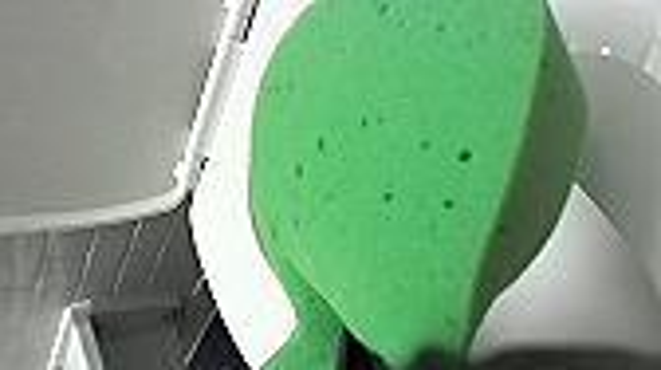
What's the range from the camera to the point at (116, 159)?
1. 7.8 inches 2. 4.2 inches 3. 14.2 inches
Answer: 3
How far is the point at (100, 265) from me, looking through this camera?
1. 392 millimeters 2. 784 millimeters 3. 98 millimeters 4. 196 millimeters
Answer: 2
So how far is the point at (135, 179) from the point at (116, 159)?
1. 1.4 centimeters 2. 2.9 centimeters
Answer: 2
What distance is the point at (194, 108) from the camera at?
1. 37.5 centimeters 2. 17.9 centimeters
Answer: 1
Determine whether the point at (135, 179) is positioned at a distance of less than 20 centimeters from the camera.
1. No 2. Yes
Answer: 1
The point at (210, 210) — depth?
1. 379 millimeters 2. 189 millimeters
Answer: 1
